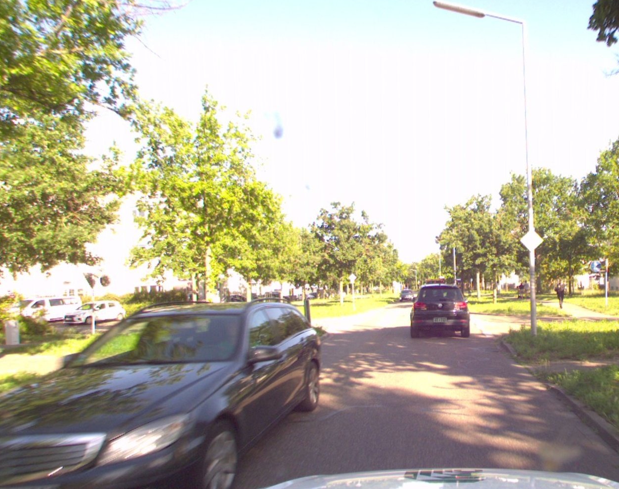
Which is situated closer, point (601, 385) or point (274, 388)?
point (274, 388)

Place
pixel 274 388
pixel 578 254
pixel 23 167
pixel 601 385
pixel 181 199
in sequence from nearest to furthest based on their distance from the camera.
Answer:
1. pixel 274 388
2. pixel 601 385
3. pixel 23 167
4. pixel 181 199
5. pixel 578 254

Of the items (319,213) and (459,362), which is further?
(319,213)

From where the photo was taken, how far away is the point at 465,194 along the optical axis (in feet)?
153

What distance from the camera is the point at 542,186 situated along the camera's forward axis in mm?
47981

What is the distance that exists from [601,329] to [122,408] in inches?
490

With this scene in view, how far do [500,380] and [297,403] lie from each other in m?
3.34

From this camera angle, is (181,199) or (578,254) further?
(578,254)

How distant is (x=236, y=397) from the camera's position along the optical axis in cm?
414

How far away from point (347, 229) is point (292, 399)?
3647cm

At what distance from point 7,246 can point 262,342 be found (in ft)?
68.4

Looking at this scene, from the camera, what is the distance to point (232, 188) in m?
17.3

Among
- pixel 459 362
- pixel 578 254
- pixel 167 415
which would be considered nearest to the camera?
pixel 167 415

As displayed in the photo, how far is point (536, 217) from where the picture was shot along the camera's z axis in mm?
46271

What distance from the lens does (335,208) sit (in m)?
42.5

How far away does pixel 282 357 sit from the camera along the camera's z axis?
5.12 meters

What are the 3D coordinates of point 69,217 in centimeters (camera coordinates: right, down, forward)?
(-863, -88, 2150)

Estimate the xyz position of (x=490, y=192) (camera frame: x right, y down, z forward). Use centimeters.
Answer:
(1707, -493, 4334)

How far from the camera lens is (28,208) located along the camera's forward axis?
20607 mm

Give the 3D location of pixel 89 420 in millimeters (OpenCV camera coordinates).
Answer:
(-1529, 1285, 3959)

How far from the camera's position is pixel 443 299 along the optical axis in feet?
44.0

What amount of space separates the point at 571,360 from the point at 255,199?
1212 cm

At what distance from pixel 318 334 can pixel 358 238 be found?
37.1m
